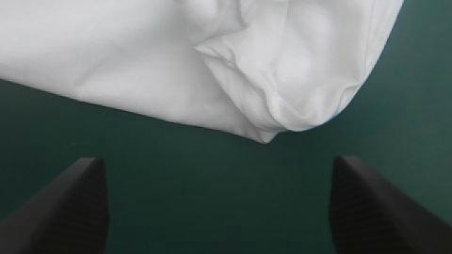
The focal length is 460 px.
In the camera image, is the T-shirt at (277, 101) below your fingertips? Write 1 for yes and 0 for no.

0.

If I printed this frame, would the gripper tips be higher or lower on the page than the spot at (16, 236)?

Higher.

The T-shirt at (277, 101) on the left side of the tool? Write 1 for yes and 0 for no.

0

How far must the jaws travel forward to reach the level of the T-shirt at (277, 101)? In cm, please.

About 9.5 cm.

